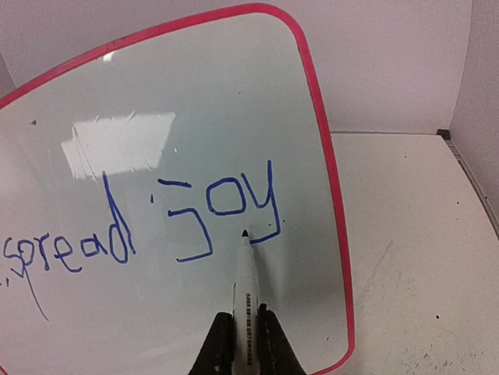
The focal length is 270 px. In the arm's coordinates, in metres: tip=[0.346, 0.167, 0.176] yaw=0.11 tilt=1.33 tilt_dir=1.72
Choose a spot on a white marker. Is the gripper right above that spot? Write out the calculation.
White marker: pixel (248, 273)
Spot straight below the gripper: (249, 323)
Error right in the image ≈ 0.000 m
Error up in the image ≈ 0.023 m
Image right, in the arm's axes = (cos(yaw), sin(yaw)) = (cos(0.11), sin(0.11)) = (0.994, 0.110)
Image up, in the arm's axes = (-sin(yaw), cos(yaw)) = (-0.110, 0.994)
Move = error right × image right + error up × image up = 0.000 × (0.994, 0.110) + 0.023 × (-0.110, 0.994) = (-0.003, 0.023) m
Target = tip + move = (0.346, 0.167) + (-0.003, 0.023) = (0.343, 0.190) m
Length of the move = √((-0.003)² + 0.023²) = 0.023 m
Lined up (within 0.02 m)? 0.023 ≥ 0.02, so no
